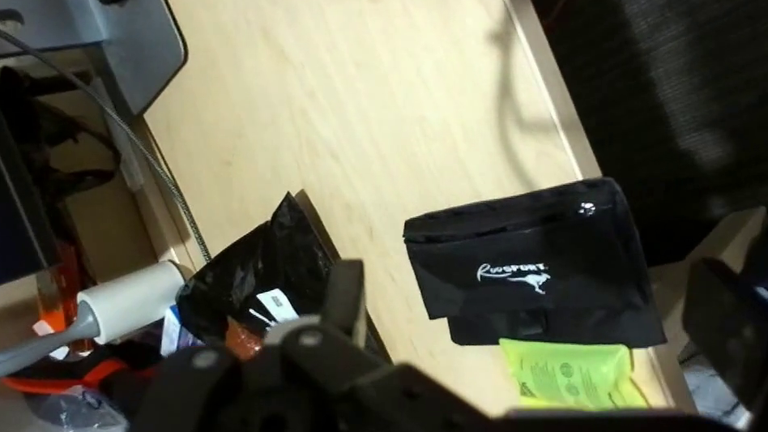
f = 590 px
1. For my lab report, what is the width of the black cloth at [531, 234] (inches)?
Something like 3.9 in.
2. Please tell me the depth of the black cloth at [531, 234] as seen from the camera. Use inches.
Depth: 14.0 in.
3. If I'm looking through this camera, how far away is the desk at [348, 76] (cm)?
About 46.1 cm.
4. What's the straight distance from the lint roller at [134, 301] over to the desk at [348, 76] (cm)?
Best guess: 41.3 cm.
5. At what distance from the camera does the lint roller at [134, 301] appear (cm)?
I'd estimate 69.1 cm.
